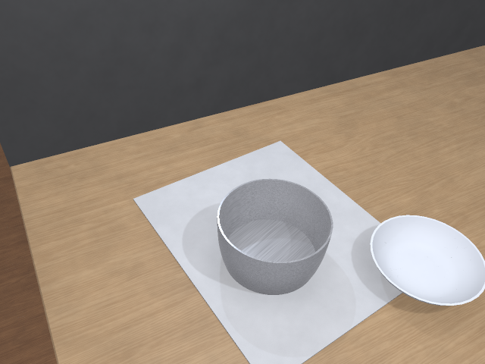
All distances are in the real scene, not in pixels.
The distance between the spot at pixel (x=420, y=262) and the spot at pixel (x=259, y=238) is 245 mm.
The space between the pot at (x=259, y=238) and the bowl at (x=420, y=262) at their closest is 65 mm.
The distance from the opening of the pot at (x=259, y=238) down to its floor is 78 mm.
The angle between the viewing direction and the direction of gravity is 48 deg.
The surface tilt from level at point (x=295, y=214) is 81 deg.
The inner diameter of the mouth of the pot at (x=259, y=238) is 154 mm.
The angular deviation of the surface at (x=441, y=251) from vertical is 59 deg.
